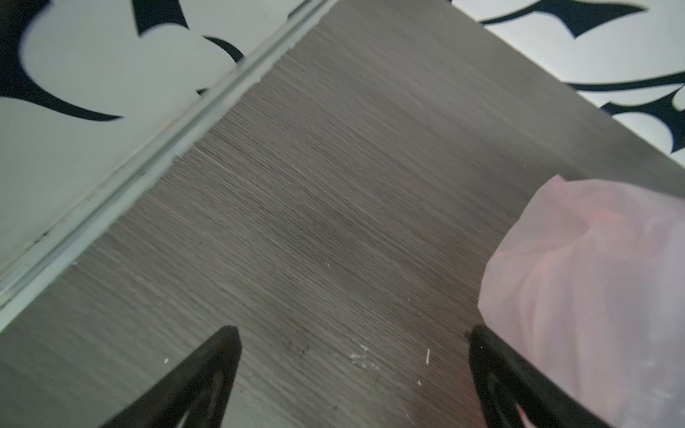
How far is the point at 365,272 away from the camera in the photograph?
193 millimetres

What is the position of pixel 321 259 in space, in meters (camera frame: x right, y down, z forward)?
(-0.020, 0.038, 0.189)

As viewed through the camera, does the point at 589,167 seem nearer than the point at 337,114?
No

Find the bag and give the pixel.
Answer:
(593,296)

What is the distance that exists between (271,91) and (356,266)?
0.175 m

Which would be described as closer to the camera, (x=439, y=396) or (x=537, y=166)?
(x=439, y=396)

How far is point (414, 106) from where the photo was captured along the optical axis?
258 mm

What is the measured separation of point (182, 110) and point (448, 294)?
0.279 m

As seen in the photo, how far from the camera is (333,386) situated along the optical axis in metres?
0.165

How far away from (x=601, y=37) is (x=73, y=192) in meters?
0.556

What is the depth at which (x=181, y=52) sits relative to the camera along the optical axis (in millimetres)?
227

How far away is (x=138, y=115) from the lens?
20.6cm

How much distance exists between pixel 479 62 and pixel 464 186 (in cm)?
17.9

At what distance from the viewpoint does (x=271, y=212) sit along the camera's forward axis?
0.192 m

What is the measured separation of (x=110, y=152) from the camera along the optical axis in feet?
0.625

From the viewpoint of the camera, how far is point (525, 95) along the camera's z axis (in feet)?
1.006

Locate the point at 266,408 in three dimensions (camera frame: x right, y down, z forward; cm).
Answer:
(-5.2, 12.1, 15.4)

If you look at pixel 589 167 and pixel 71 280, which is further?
pixel 589 167
